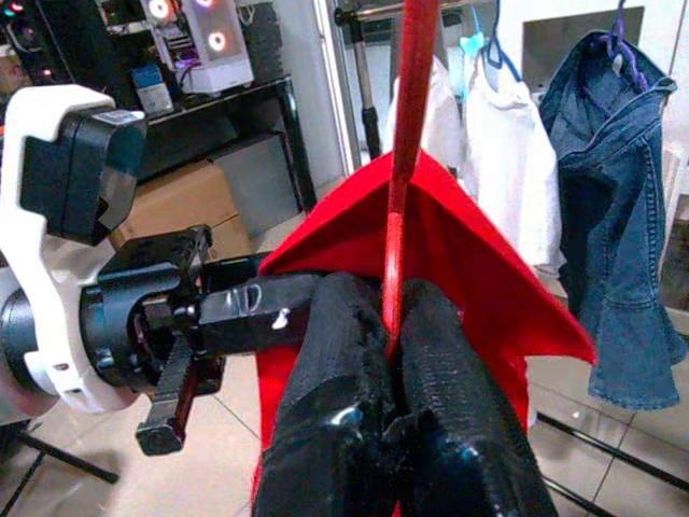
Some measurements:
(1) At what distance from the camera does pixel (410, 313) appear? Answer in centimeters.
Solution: About 7.8 cm
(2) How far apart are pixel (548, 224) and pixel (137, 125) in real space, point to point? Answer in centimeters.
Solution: About 50.5 cm
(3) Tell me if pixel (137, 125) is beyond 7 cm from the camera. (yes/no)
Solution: Yes
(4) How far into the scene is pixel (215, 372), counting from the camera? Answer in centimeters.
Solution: About 16.1 cm
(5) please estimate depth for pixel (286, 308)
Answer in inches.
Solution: About 5.3 in
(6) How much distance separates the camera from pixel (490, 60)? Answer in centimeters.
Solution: About 62.5 cm
